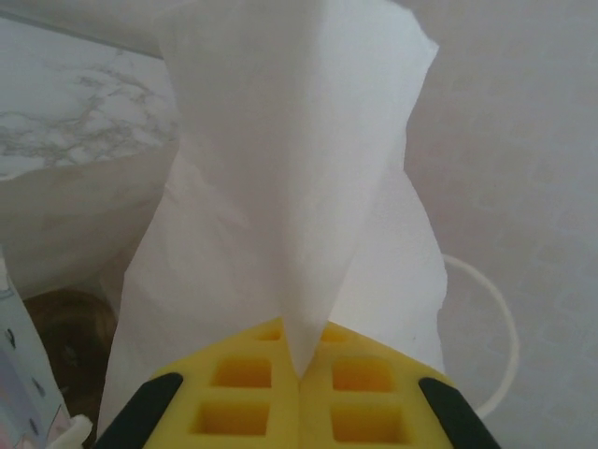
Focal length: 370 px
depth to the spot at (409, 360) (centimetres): 6.9
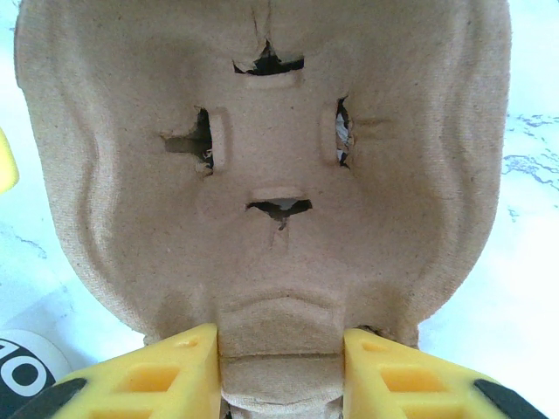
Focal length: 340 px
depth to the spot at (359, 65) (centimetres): 10.2
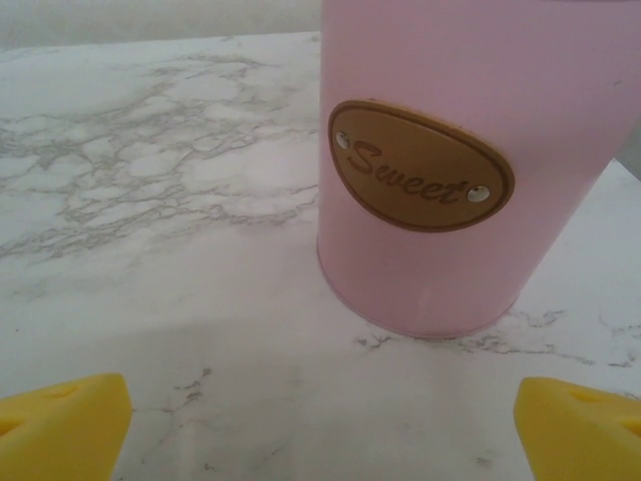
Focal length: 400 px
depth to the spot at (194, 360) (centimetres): 16.5
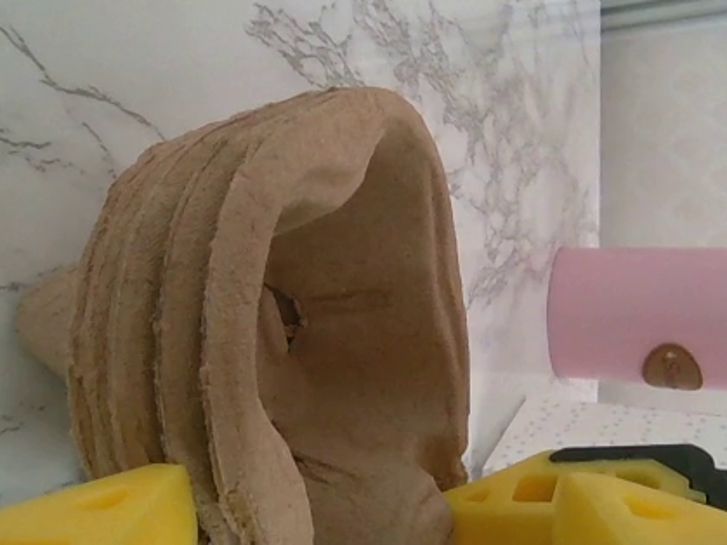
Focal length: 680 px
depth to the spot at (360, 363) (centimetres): 17.5
